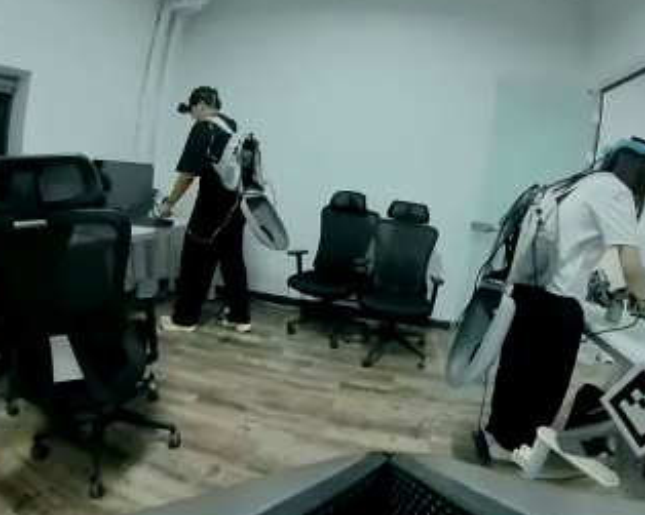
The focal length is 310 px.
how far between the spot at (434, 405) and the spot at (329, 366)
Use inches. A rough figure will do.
Around 29 inches.

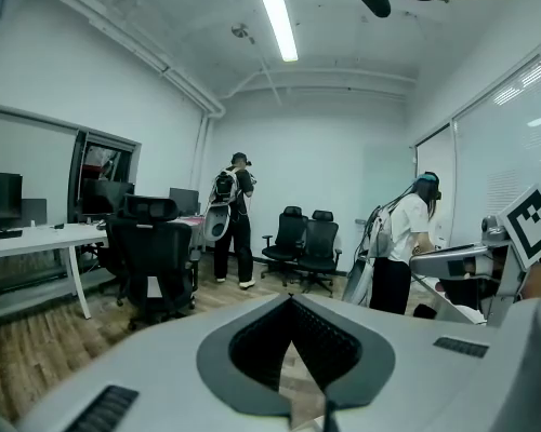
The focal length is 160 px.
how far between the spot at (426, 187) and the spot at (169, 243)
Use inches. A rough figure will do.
Around 71 inches.

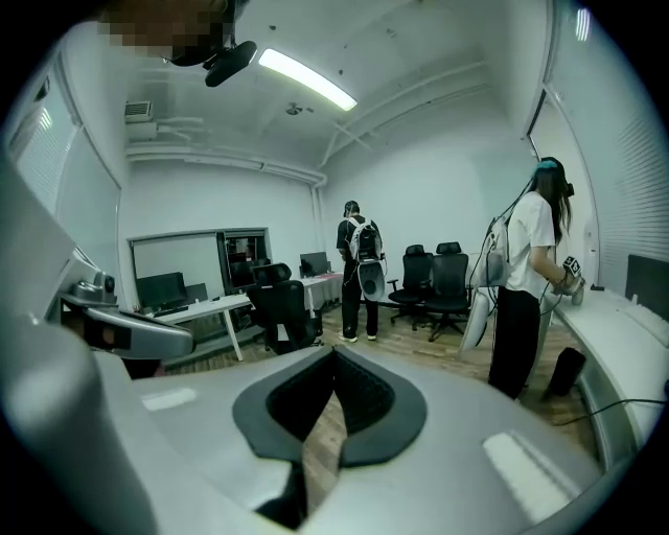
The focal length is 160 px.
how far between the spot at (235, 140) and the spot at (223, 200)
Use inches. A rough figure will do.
Around 44 inches.

